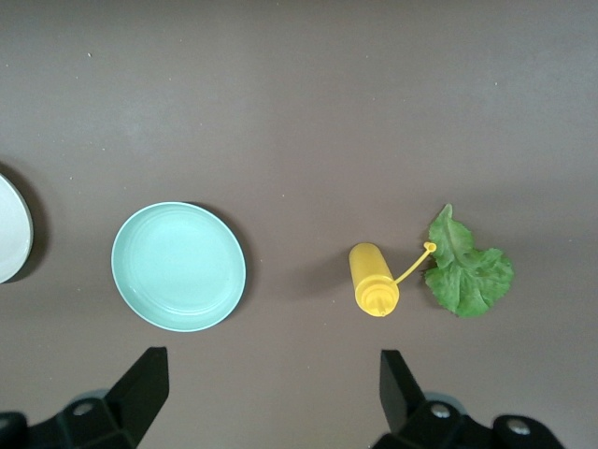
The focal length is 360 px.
1. If the gripper closed right now aiming at the leaf, on which side of the leaf, from the camera's view, would the gripper close, left or right?
left
2. Quick one: tapping the yellow squeeze bottle at 375,284 to move it farther from the leaf. right or left side, as seen in the image?
right
3. To group a napkin with the mint-green plate at 177,257, which side of the photo, left or right, should it be placed on?
left
